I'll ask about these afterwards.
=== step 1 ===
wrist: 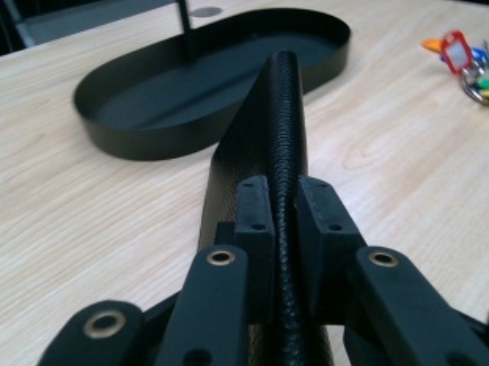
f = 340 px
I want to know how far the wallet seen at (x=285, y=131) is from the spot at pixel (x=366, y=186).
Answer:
4.3 inches
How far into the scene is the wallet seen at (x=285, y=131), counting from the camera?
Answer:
5.9 inches
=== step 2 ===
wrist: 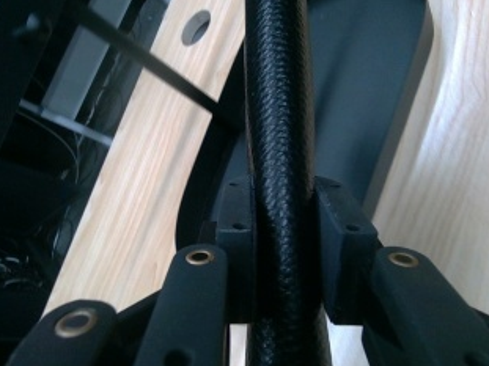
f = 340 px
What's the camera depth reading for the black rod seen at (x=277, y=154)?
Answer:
3.8 inches
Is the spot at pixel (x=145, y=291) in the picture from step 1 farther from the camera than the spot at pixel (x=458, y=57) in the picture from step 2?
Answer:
No
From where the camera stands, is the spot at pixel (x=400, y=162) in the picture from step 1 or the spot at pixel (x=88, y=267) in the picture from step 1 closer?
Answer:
The spot at pixel (x=88, y=267) in the picture from step 1
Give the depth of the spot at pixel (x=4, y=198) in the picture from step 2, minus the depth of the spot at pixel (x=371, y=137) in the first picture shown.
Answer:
41.6 inches
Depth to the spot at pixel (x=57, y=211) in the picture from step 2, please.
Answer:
58.1 inches
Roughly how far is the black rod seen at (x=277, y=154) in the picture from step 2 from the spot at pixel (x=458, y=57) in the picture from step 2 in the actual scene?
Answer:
7.8 inches
